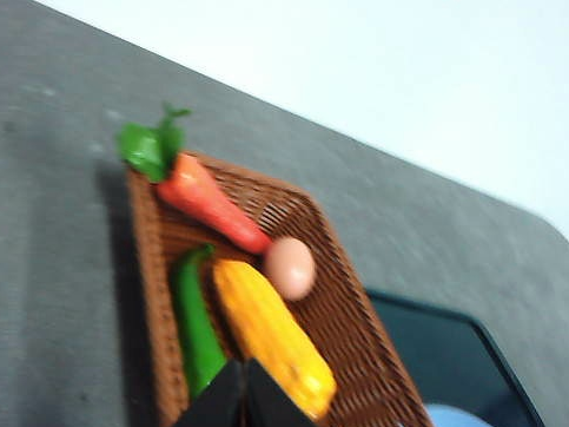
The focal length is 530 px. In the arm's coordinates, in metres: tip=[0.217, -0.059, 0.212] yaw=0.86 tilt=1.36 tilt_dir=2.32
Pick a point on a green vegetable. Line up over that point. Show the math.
Green vegetable: pixel (194, 328)
Where the gripper would land: below the picture
Gap right in the picture ≈ 0.037 m
Gap up in the picture ≈ 0.170 m
Picture right, in the arm's axes = (cos(yaw), sin(yaw)) = (cos(0.86), sin(0.86)) = (0.652, 0.758)
Picture up, in the arm's axes = (-sin(yaw), cos(yaw)) = (-0.758, 0.652)
Move = gap right × picture right + gap up × picture up = 0.037 × (0.652, 0.758) + 0.170 × (-0.758, 0.652) = (-0.105, 0.139) m
New position = tip + move = (0.217, -0.059) + (-0.105, 0.139) = (0.112, 0.080) m
Distance to move = √((-0.105)² + 0.139²) = 0.174 m
Lined up before the move (within 0.02 m)? 0.174 ≥ 0.02, so no
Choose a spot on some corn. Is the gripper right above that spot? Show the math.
Corn: pixel (276, 339)
Where the gripper would land: below the picture
Gap right in the picture ≈ 0.091 m
Gap up in the picture ≈ 0.176 m
Picture right, in the arm's axes = (cos(yaw), sin(yaw)) = (cos(0.86), sin(0.86)) = (0.652, 0.758)
Picture up, in the arm's axes = (-sin(yaw), cos(yaw)) = (-0.758, 0.652)
Move = gap right × picture right + gap up × picture up = 0.091 × (0.652, 0.758) + 0.176 × (-0.758, 0.652) = (-0.074, 0.184) m
New position = tip + move = (0.217, -0.059) + (-0.074, 0.184) = (0.143, 0.125) m
Distance to move = √((-0.074)² + 0.184²) = 0.198 m
Lined up (within 0.02 m)? 0.198 ≥ 0.02, so no
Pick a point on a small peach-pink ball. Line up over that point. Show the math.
Small peach-pink ball: pixel (289, 268)
Where the gripper would land: below the picture
Gap right in the picture ≈ 0.111 m
Gap up in the picture ≈ 0.271 m
Picture right, in the arm's axes = (cos(yaw), sin(yaw)) = (cos(0.86), sin(0.86)) = (0.652, 0.758)
Picture up, in the arm's axes = (-sin(yaw), cos(yaw)) = (-0.758, 0.652)
Move = gap right × picture right + gap up × picture up = 0.111 × (0.652, 0.758) + 0.271 × (-0.758, 0.652) = (-0.133, 0.261) m
New position = tip + move = (0.217, -0.059) + (-0.133, 0.261) = (0.084, 0.202) m
Distance to move = √((-0.133)² + 0.261²) = 0.293 m
Lined up before the move (within 0.02 m)? 0.293 ≥ 0.02, so no
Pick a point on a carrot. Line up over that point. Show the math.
Carrot: pixel (211, 202)
Where the gripper would land: below the picture
Gap right in the picture ≈ 0.031 m
Gap up in the picture ≈ 0.291 m
Picture right, in the arm's axes = (cos(yaw), sin(yaw)) = (cos(0.86), sin(0.86)) = (0.652, 0.758)
Picture up, in the arm's axes = (-sin(yaw), cos(yaw)) = (-0.758, 0.652)
Move = gap right × picture right + gap up × picture up = 0.031 × (0.652, 0.758) + 0.291 × (-0.758, 0.652) = (-0.200, 0.213) m
New position = tip + move = (0.217, -0.059) + (-0.200, 0.213) = (0.017, 0.154) m
Distance to move = √((-0.200)² + 0.213²) = 0.292 m
Lined up before the move (within 0.02 m)? 0.292 ≥ 0.02, so no
